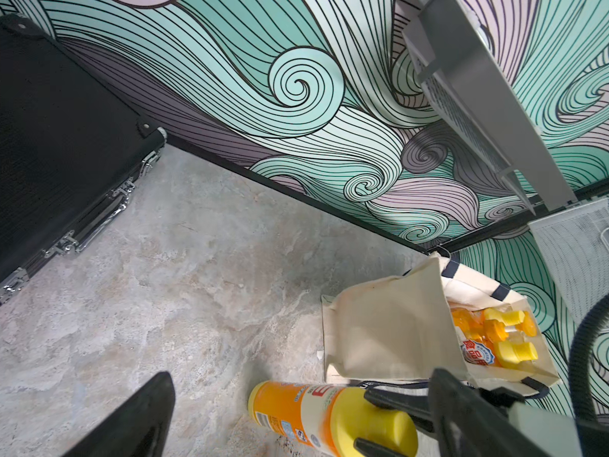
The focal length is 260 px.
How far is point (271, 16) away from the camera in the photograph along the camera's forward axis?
13.57 inches

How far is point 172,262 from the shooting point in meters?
0.373

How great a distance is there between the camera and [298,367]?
16.91 inches

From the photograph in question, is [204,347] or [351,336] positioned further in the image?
[351,336]

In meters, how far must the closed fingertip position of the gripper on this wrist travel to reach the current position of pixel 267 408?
0.258

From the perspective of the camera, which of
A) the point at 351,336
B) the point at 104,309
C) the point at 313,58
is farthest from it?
the point at 351,336

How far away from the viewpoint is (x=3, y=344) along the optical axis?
0.801 feet

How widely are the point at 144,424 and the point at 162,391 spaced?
1.0 cm

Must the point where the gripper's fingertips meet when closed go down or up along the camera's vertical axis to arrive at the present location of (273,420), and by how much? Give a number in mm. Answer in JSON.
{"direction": "down", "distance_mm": 153}

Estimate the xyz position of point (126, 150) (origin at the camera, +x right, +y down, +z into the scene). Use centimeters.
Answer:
(-23.2, -9.5, 33.1)

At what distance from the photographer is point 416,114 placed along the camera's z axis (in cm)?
49.2

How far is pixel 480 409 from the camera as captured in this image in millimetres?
72

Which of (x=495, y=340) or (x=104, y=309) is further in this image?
(x=495, y=340)

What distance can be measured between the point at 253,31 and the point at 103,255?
0.345m

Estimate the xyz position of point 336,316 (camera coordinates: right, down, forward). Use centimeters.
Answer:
(6.0, 15.6, 48.3)

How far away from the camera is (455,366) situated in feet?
0.996

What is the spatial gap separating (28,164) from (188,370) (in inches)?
11.10

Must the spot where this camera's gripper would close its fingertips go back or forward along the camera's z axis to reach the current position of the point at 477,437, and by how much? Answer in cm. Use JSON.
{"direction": "back", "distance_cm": 2.5}

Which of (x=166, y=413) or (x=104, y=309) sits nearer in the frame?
(x=166, y=413)

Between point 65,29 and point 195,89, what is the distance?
0.532ft

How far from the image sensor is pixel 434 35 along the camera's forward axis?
0.291m

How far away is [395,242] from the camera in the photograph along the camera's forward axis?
2.651 ft

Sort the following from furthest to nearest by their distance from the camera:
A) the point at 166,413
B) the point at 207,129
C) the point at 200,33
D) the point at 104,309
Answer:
the point at 207,129
the point at 200,33
the point at 104,309
the point at 166,413

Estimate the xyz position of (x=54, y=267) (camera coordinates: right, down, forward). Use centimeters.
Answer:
(-28.8, 4.2, 28.9)

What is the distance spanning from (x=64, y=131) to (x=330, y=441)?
1.366 ft

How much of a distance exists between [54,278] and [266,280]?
27.9 cm

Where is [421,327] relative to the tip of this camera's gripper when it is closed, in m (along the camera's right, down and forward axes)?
(0.159, 0.074, 0.251)
